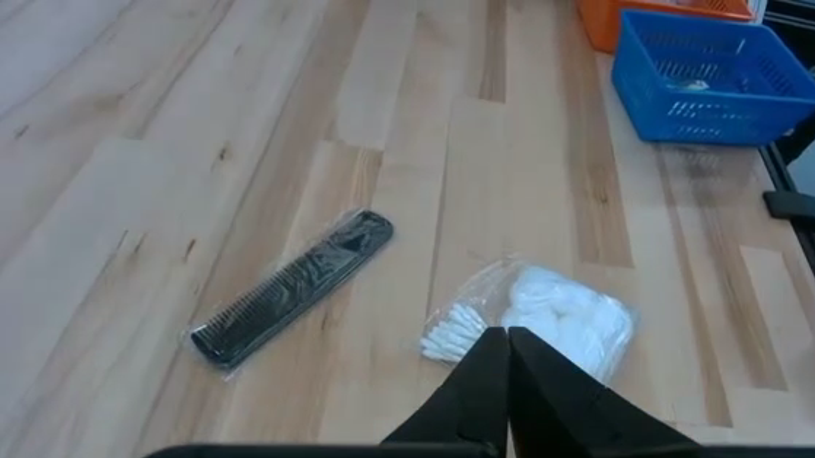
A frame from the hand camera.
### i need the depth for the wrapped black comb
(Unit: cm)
It's about 26.3 cm away.

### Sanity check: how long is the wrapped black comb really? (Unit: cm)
It's about 12.6 cm long.

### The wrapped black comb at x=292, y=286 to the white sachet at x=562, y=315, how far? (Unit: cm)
Somewhere around 15.0 cm.

